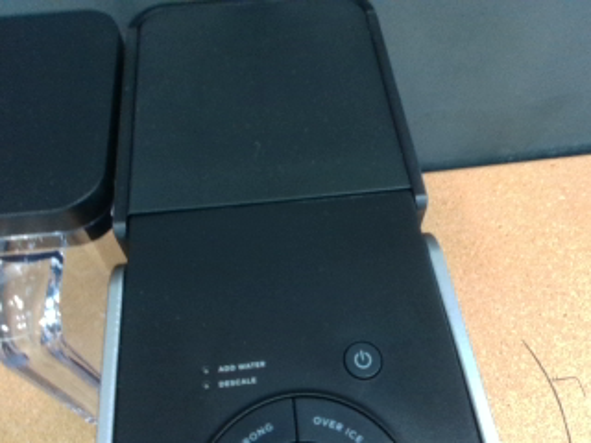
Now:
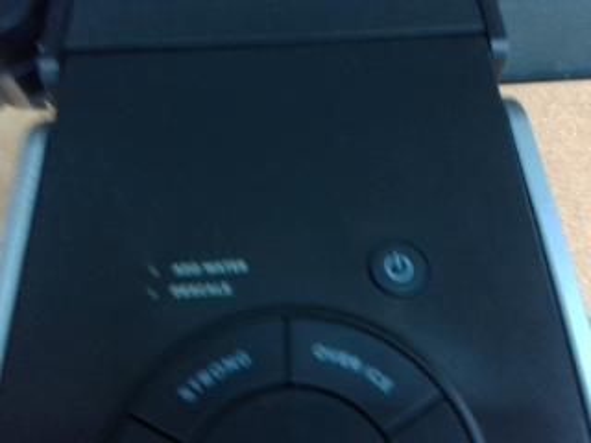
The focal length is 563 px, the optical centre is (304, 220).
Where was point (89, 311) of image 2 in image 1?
[165, 400]
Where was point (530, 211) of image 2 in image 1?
[445, 317]
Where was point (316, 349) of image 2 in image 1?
[314, 419]
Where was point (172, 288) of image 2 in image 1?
[217, 381]
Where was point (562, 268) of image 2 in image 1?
[466, 355]
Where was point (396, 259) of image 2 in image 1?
[361, 354]
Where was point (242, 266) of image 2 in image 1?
[262, 364]
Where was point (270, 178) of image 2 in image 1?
[276, 301]
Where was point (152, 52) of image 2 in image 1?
[189, 213]
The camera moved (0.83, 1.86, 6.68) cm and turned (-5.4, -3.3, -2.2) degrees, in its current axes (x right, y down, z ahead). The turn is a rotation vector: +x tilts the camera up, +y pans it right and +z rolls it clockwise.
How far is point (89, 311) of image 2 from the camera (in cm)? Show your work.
Same point in image 1: (165, 400)
Lens distortion: small
Corrected for the turn = (165, 400) rotated by (5.4, 3.3, 2.2) degrees = (196, 337)
Parallax in x = 196 - 89 = 107 px
Pixels from centre = 196 - 304 = -108 px
Depth = (focal length × move right - pixels from centre × move ahead) / parallax = (563 × 0.83 - (-108) × 6.68) / 107 = (467.29 - (-721.44)) / 107 = 1188.73 / 107 = 11.1 cm
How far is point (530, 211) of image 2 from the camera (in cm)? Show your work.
Same point in image 1: (445, 317)
Lens distortion: small
Corrected for the turn = (445, 317) rotated by (5.4, 3.3, 2.2) degrees = (475, 270)
Parallax in y = 270 - 211 = 59 px
Pixels from centre = 270 - 220 = 50 px
Depth = (focal length × move down - pixels from centre × move ahead) / parallax = (563 × 1.86 - 50 × 6.68) / 59 = (1047.18 - 334) / 59 = 713.18 / 59 = 12.1 cm
